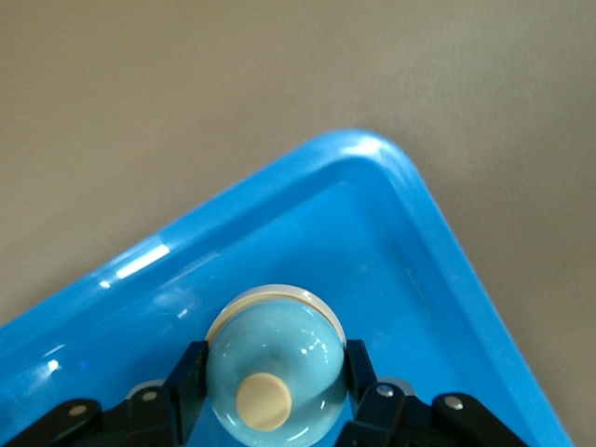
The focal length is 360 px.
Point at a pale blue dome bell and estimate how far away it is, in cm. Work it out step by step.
Position in the image: (272, 369)
Opposite edges: (207, 365), (344, 365)
Apparent size = 344 − 207 = 137 px
Physical size ≈ 5.2 cm
Distance = focal length × physical size / apparent size = 360 × 5.2 / 137 = 13.7 cm
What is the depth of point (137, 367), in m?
0.21
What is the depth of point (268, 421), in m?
0.12
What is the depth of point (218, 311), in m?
0.21
